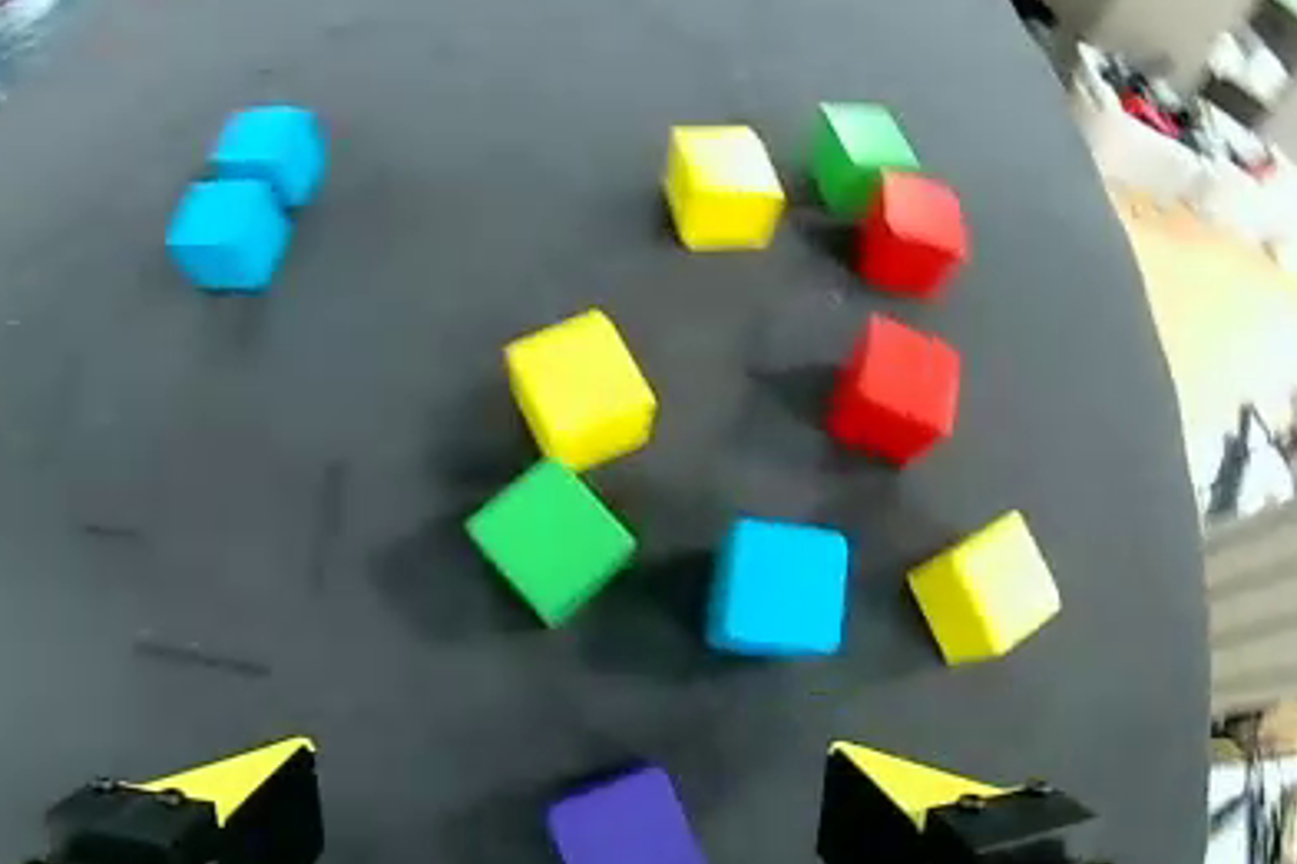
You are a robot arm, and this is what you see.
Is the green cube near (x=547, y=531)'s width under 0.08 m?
yep
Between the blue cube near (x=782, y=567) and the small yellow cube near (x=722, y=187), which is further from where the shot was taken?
the small yellow cube
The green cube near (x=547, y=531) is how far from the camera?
0.172 m
